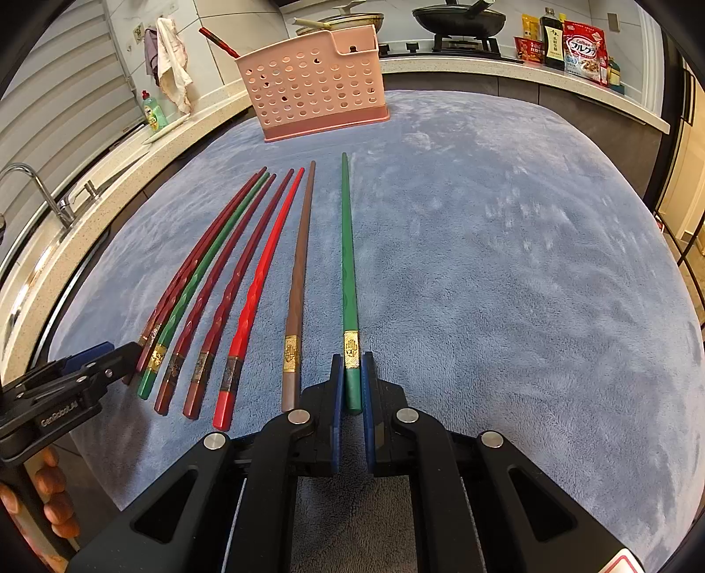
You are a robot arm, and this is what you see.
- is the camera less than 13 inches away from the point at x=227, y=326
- yes
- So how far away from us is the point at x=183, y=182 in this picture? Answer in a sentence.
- Judging by eye, the point at x=183, y=182 is 13.3 inches from the camera.
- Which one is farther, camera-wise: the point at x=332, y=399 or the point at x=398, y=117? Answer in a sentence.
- Out of the point at x=332, y=399 and the point at x=398, y=117, the one further from the camera is the point at x=398, y=117.
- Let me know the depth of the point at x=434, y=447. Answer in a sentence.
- The distance between the lens and the point at x=434, y=447 is 2.4 inches.
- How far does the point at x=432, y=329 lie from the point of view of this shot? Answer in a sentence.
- The depth of the point at x=432, y=329 is 5.0 inches.
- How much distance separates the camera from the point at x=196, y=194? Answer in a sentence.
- Relative to the camera, the point at x=196, y=194 sits at a depth of 11.3 inches.
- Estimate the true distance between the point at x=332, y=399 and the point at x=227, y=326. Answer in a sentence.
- In the real scene, the point at x=332, y=399 and the point at x=227, y=326 are separated by 3.9 inches, point to point.
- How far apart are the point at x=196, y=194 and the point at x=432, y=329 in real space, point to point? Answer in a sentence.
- A string stretched from the point at x=196, y=194 to the point at x=432, y=329 would measure 12.5 inches.
